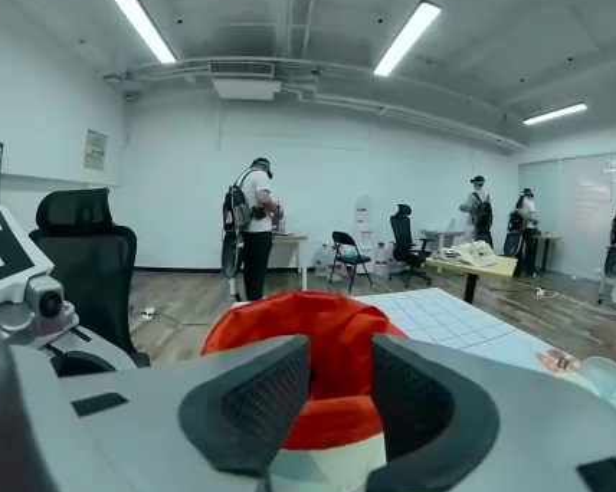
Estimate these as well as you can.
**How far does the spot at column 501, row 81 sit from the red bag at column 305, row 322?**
5.25 metres

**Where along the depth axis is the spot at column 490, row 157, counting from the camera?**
3.61 metres

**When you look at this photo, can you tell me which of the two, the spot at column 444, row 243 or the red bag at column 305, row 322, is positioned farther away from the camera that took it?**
The spot at column 444, row 243

